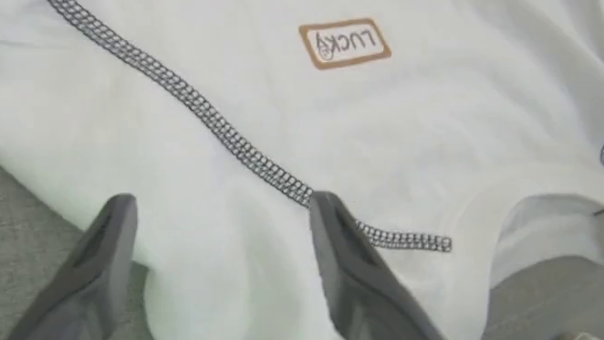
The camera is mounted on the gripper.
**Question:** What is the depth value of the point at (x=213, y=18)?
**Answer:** 17.9 centimeters.

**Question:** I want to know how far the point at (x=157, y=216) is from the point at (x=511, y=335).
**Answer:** 18.9 centimeters.

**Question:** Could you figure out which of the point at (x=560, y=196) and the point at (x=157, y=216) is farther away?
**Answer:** The point at (x=560, y=196).

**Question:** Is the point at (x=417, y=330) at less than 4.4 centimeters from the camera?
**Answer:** No.

